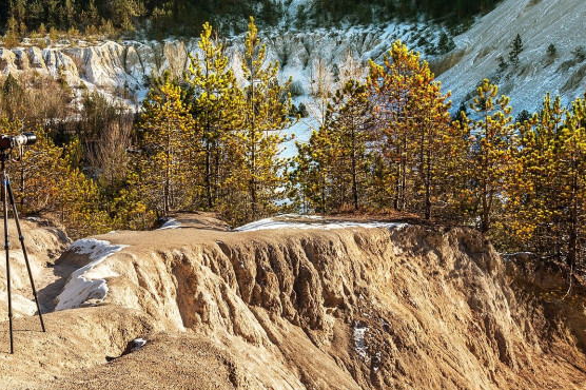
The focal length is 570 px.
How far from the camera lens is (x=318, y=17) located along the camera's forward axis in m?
75.3

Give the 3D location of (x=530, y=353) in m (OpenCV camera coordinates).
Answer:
(6.65, 4.43, 17.86)

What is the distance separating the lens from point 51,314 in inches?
298

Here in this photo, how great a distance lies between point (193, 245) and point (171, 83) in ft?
37.3

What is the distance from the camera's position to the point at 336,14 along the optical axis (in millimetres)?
75172

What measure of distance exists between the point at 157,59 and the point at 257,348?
5590cm

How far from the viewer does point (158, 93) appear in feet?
73.5

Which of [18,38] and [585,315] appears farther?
[18,38]

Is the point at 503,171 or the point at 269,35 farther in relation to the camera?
the point at 269,35

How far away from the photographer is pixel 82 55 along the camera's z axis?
5828cm

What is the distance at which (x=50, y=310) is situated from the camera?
9.97 metres

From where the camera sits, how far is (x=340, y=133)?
2061 cm

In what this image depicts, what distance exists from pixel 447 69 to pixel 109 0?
41.9 metres

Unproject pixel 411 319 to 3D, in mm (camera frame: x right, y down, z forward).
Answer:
(2911, 3094, 15351)

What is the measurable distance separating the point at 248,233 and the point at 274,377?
4.26 meters

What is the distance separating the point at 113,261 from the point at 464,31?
60.6 meters

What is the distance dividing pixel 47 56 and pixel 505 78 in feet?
143

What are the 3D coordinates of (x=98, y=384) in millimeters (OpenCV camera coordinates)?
(-1791, 1728, 5261)

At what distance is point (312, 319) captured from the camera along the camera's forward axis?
45.7 feet

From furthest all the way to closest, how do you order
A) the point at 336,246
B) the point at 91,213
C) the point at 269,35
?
the point at 269,35
the point at 91,213
the point at 336,246

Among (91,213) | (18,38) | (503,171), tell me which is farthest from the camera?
(18,38)

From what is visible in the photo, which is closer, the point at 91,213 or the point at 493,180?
the point at 493,180

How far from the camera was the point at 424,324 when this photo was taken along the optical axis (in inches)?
617
